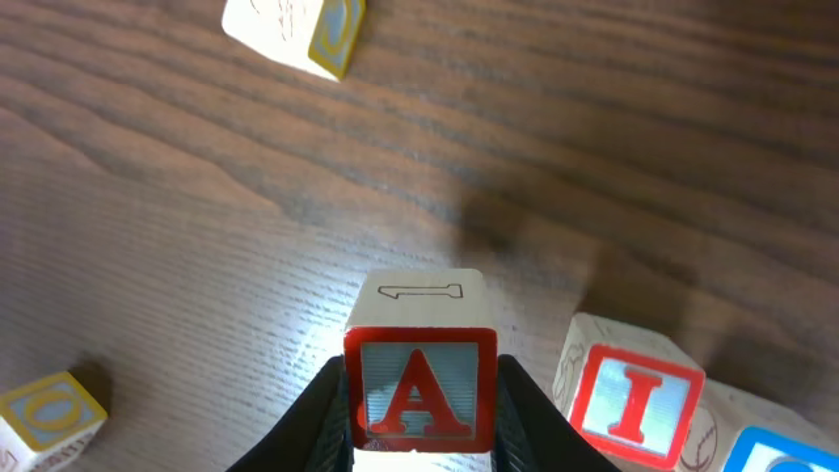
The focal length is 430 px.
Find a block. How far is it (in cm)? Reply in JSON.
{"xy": [421, 340], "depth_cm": 8.1}
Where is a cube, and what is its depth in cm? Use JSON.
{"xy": [54, 417], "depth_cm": 17.3}
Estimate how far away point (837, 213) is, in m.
0.127
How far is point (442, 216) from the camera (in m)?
0.152
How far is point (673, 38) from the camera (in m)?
0.132
